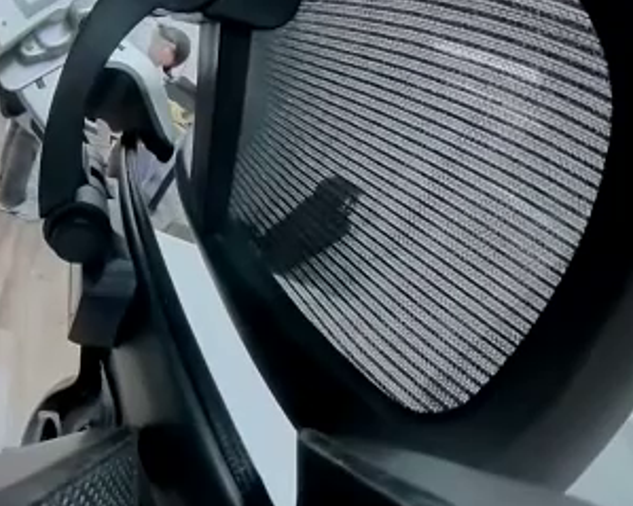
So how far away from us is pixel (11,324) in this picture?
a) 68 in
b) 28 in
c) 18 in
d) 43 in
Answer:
b) 28 in
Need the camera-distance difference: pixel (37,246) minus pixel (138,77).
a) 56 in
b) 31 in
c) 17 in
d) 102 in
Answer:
b) 31 in
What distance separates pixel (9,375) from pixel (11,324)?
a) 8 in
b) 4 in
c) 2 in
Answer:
a) 8 in
